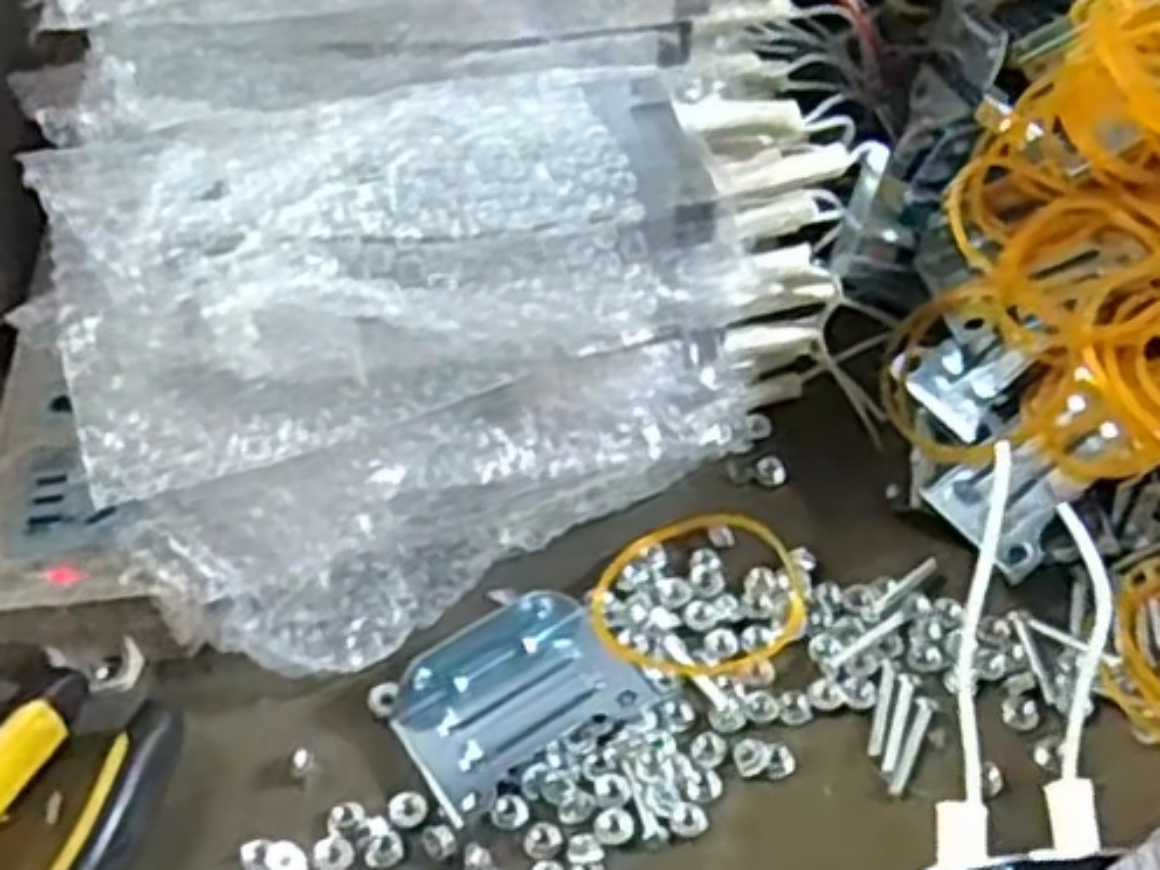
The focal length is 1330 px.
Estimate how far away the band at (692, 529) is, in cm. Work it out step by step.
Edges: (586, 596), (810, 596)
Real span ≈ 6.0 cm
Span in pixels = 810 - 586 = 224 px
Depth = focal length · real span / span in pixels = 1330 · 6.0 / 224 = 35.6 cm
